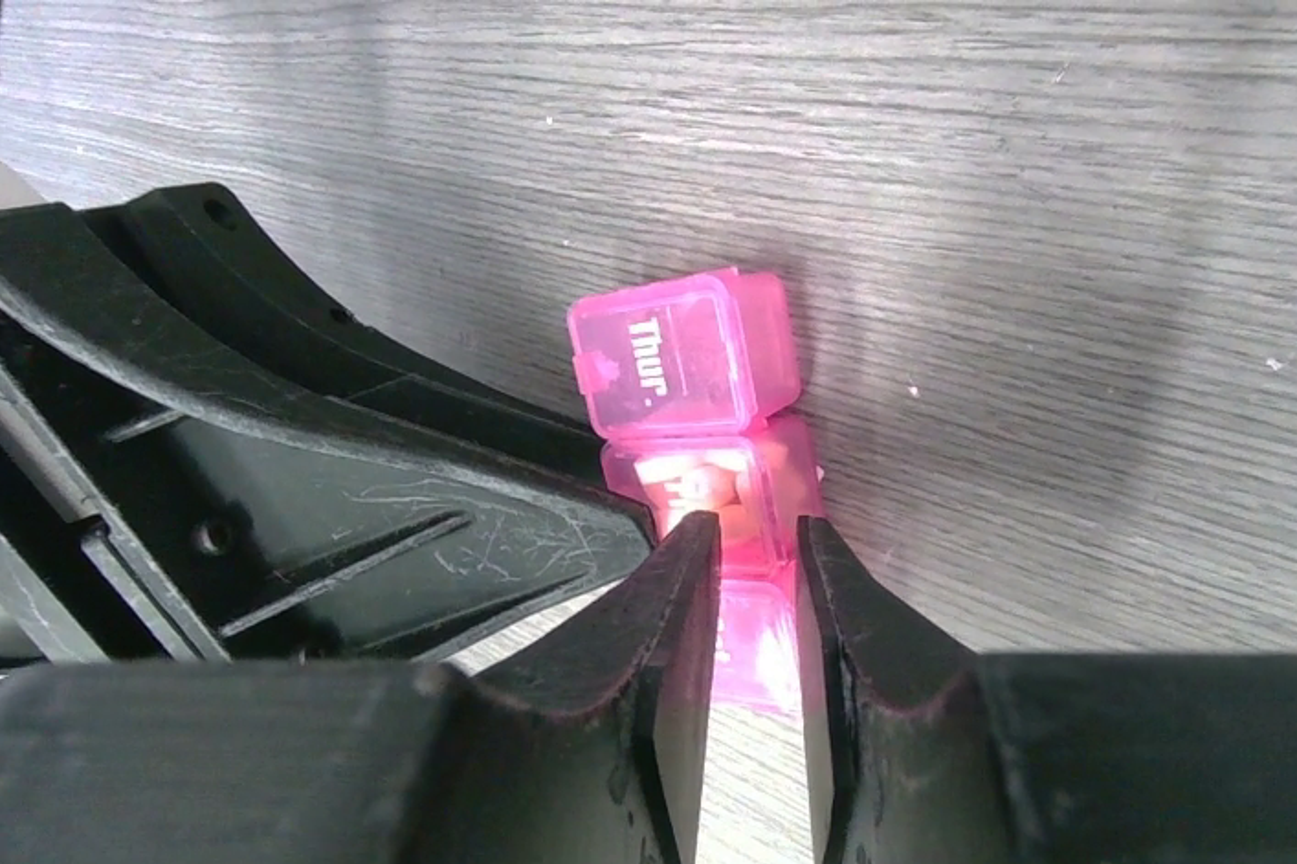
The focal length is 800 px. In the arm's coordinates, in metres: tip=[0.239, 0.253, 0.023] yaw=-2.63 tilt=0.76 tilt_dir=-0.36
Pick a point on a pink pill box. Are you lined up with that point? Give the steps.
Pink pill box: at (754, 641)
Spot straight below the gripper: (751, 532)
Offset right in the image ≈ 0.002 m
Offset up in the image ≈ -0.023 m
Image right, in the arm's axes = (cos(yaw), sin(yaw)) = (cos(-2.63), sin(-2.63)) = (-0.872, -0.490)
Image up, in the arm's axes = (-sin(yaw), cos(yaw)) = (0.490, -0.872)
Move = offset right × image right + offset up × image up = 0.002 × (-0.872, -0.490) + (-0.023) × (0.490, -0.872) = (-0.013, 0.019) m
Target = tip + move = (0.239, 0.253) + (-0.013, 0.019) = (0.226, 0.272) m
Distance to move = √((-0.013)² + 0.019²) = 0.023 m
Lined up (within 0.02 m)? 0.023 ≥ 0.02, so no
